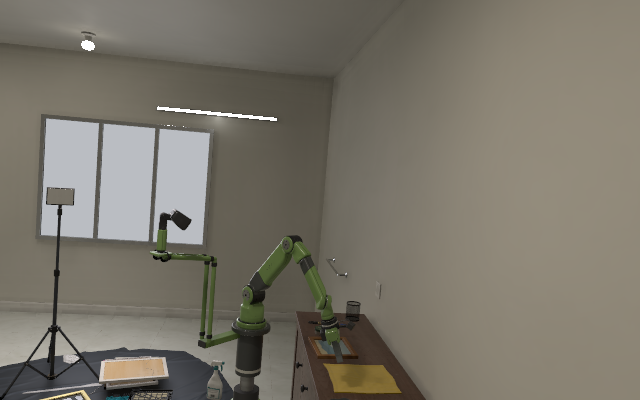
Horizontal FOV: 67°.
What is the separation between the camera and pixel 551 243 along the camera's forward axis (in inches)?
46.38

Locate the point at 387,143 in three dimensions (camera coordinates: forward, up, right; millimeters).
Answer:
(2741, 322, 385)

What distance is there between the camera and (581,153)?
109.3 cm

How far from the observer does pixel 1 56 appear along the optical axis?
4.588 meters

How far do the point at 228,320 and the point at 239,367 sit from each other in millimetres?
3060

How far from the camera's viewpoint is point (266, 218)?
5.029 metres

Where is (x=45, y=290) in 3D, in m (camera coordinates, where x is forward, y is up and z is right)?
(4.794, -0.902, -2.737)

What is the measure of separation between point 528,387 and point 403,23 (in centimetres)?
198.3

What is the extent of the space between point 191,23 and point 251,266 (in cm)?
255.2

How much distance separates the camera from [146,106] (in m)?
4.792

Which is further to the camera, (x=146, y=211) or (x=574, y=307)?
(x=146, y=211)

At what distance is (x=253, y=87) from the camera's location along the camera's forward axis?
491.5 cm

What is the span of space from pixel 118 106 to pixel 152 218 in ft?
3.794

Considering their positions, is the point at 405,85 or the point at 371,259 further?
the point at 371,259

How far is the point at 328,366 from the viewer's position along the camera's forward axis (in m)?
2.065

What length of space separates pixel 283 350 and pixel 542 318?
342.1 cm

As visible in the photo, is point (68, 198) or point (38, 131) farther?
point (38, 131)

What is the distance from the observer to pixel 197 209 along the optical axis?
4918 millimetres

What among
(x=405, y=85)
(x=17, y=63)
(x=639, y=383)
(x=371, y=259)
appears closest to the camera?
(x=639, y=383)

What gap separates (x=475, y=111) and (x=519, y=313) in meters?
0.705

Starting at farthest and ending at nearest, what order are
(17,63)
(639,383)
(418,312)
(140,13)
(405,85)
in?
(17,63), (140,13), (405,85), (418,312), (639,383)

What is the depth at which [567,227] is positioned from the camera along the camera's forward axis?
3.684 ft

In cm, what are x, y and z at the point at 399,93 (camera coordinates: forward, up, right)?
(257.6, 57.1, 42.6)
